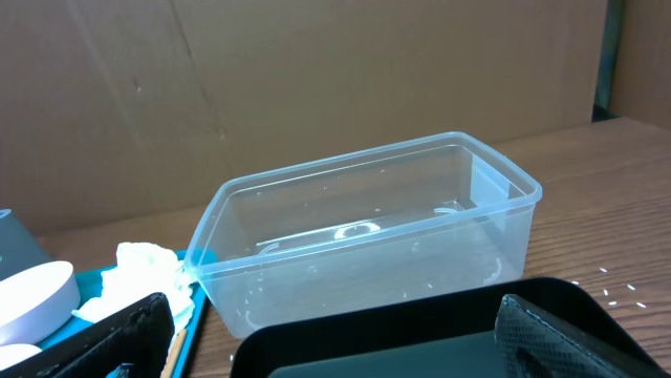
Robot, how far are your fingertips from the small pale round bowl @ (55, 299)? 425 mm
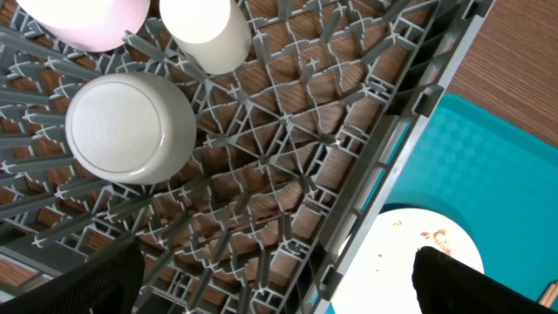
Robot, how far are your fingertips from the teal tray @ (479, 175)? 359 mm
